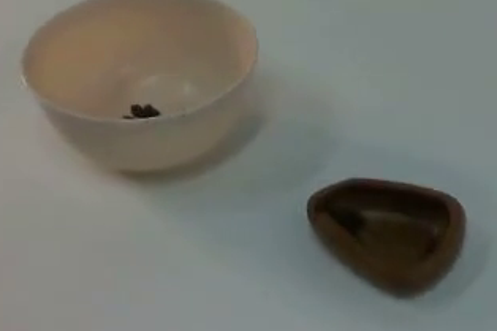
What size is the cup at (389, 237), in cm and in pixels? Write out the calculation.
True size ≈ 9.0 cm
Edges: (309, 221), (459, 251)
Size in pixels = √((459 - 309)² + (251 - 221)²) = 153 px
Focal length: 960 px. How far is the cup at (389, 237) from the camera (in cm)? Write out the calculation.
Depth = focal length · true size / size in pixels = 960 · 9.0 / 153 = 56.5 cm
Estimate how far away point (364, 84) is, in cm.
68.7
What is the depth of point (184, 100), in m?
0.663
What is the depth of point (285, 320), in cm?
52.7
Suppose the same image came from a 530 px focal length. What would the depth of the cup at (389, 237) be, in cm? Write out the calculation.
Depth = focal length · true size / size in pixels = 530 · 9.0 / 153 = 31.2 cm
